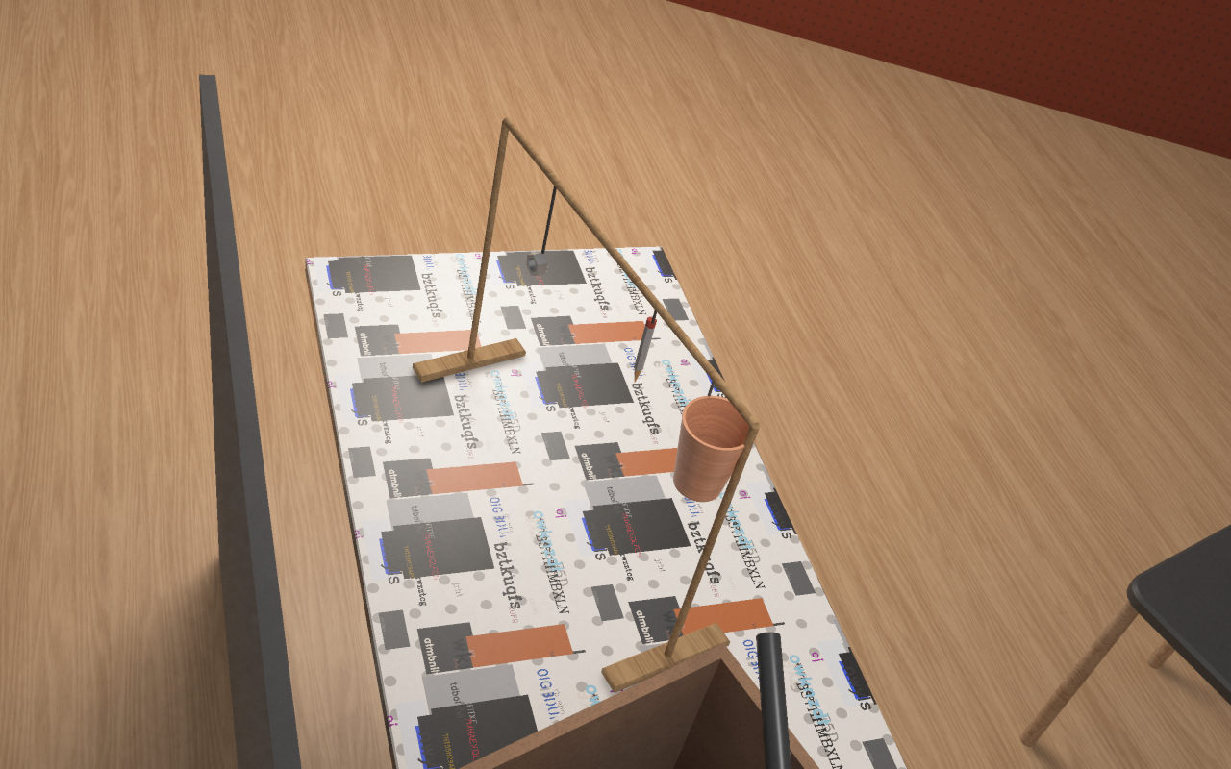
The distance from the camera to the nut at pixel (537,263) comes out to 4.9 feet.
The distance separating the pencil at pixel (643,347) and the cup at pixel (703,459) is roughly 0.6 feet.
The distance of the point at (552,711) from the nut at pixel (537,263) is about 1.7 feet.
The actual distance between the point at (930,768) and the point at (320,507) is close to 4.0 feet.
The point at (530,202) lies at a distance from the point at (690,763) of about 6.9 feet.
